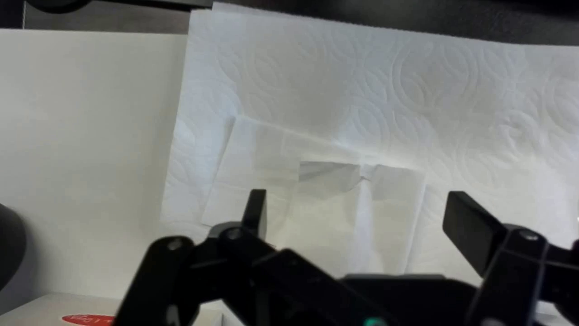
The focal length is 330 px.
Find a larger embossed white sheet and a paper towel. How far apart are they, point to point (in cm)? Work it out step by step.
Larger embossed white sheet: pixel (459, 105), depth ≈ 23.3 cm
Paper towel: pixel (348, 224), depth ≈ 23.2 cm
Gap across the image ≈ 11.4 cm
Depth gap = 23.3 - 23.2 = 0.1 cm
Total distance = √(gap across the image² + depth gap²) = √(11.4² + 0.1²) = 11.4 cm
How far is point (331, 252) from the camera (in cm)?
23.3
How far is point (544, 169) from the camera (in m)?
0.229
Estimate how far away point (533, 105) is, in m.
0.232
